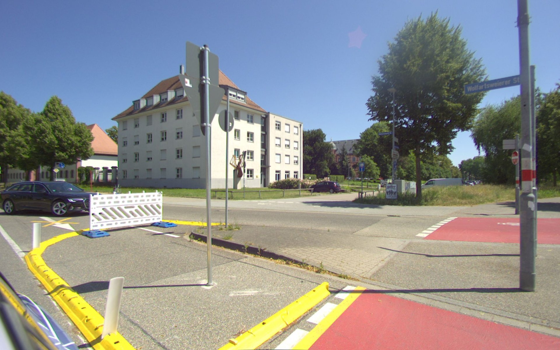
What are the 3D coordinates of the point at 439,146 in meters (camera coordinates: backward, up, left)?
(-20.71, 1.87, -11.69)

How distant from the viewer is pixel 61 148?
3352 cm

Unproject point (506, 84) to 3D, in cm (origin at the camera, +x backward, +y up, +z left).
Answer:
(-586, 175, -466)

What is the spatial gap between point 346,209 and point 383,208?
76.8 inches

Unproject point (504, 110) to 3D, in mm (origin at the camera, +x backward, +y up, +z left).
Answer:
(-31775, 6730, -25027)

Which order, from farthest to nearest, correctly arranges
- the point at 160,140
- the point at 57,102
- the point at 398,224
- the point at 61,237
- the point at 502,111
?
the point at 160,140, the point at 57,102, the point at 502,111, the point at 398,224, the point at 61,237

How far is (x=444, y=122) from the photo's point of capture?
18.4 metres

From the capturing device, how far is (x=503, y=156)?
32843 millimetres

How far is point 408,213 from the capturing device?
42.9ft

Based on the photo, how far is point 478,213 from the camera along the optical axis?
13.0m

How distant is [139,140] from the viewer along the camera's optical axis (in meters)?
46.4

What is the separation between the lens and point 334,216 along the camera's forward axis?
11559 millimetres

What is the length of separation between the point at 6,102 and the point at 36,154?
1206 inches

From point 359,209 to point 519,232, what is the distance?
7246 mm

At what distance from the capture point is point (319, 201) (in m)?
21.2

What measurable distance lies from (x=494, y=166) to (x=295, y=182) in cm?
2405

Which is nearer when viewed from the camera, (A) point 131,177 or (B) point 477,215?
(B) point 477,215

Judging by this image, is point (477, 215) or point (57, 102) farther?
point (57, 102)

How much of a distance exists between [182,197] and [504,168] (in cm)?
3892

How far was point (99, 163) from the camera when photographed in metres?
64.0

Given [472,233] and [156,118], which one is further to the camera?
[156,118]

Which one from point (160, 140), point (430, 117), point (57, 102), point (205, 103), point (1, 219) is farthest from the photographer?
point (160, 140)

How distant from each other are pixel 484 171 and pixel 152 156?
46.9 metres
